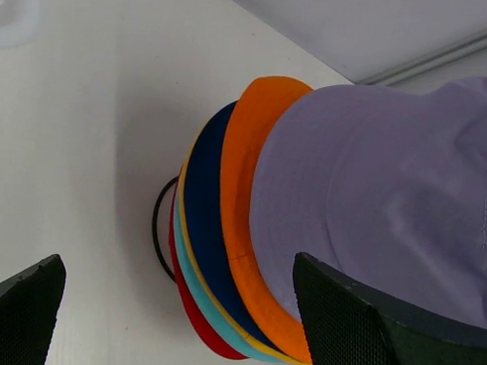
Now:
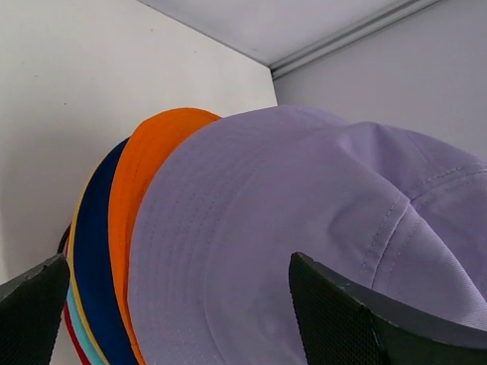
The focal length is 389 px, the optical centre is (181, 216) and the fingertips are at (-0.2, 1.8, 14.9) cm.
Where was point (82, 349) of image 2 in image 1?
[181, 271]
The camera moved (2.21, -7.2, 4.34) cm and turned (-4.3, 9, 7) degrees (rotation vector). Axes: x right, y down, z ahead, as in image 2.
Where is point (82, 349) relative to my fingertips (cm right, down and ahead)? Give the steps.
In image 1: (181, 271)
Lens distortion: small
Without the rotation = (181, 271) rotated by (4.3, -9, -7) degrees = (125, 245)
Disparity in y = 245 - 349 = -104 px
Pixels from centre = 245 - 216 = 29 px
Depth = (focal length · move down - pixels from centre · move ahead) / disparity = (389 · (-7.2) - 29 · 4.34) / (-104) = (-2800.8 - 125.86) / (-104) = -2926.66 / (-104) = 28.1 cm
Right of the camera = (x - centre x) · depth / focal length = (82 - 181) · 28.1 / 389 = -7.2 cm
Down from the camera = (y - centre y) · depth / focal length = (349 - 216) · 28.1 / 389 = 9.6 cm
Offset = (right, down, depth) - fingertips = (-7.2, 9.6, 28.1) - (-0.2, 1.8, 14.9) = (-7.0, 7.8, 13.2) cm
Is that point where the fingertips would close? no
